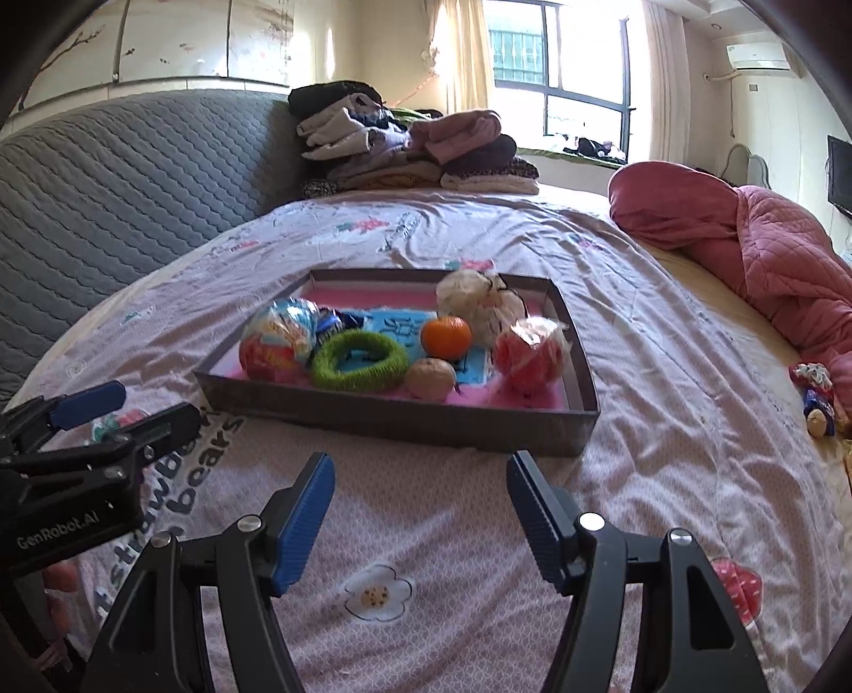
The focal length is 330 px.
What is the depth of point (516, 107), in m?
2.393
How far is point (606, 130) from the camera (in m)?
2.301
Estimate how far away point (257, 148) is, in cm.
91.6
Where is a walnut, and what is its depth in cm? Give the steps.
Pixel: (430, 378)
Edges: (406, 374), (455, 385)
Size in pixels = √((455 − 406)² + (385 − 374)²) = 50 px
Physical size ≈ 3.5 cm
Distance = focal length × physical size / size in pixels = 330 × 3.5 / 50 = 23.1 cm
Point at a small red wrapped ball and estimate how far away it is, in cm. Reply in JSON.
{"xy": [529, 351], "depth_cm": 19.8}
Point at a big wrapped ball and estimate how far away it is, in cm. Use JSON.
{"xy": [277, 338], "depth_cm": 21.3}
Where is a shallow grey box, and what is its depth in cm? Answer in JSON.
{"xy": [394, 419], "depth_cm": 20.1}
